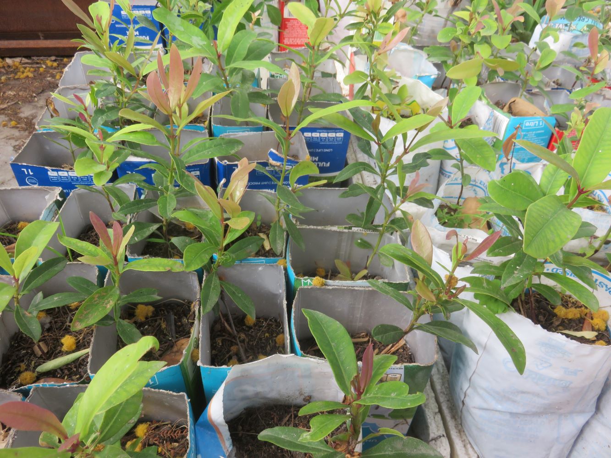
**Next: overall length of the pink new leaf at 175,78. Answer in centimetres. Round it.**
5

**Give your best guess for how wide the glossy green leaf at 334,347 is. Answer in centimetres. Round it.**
2

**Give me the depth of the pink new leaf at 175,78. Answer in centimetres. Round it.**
43

